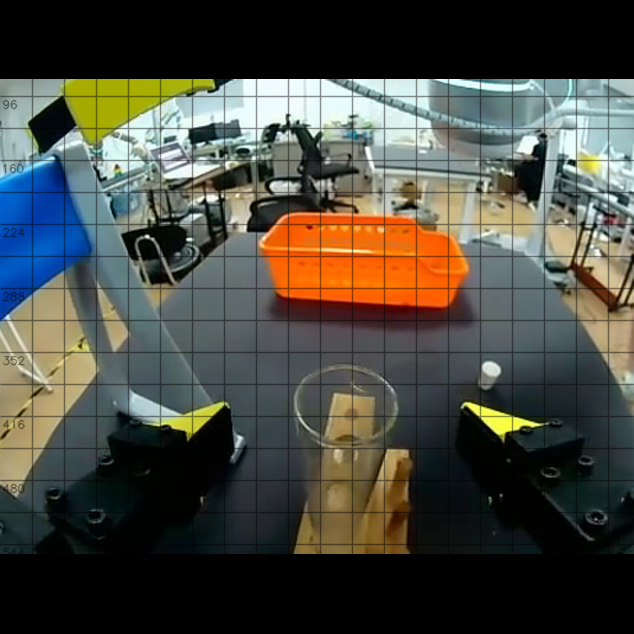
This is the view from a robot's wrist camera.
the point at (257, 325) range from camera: 42.2 centimetres
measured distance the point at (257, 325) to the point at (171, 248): 90.2 centimetres
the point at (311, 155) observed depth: 247.0 centimetres
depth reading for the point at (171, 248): 112.3 centimetres
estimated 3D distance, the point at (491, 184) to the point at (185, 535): 496.0 centimetres
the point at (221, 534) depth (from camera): 20.0 centimetres
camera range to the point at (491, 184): 378.8 centimetres
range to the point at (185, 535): 19.5 centimetres
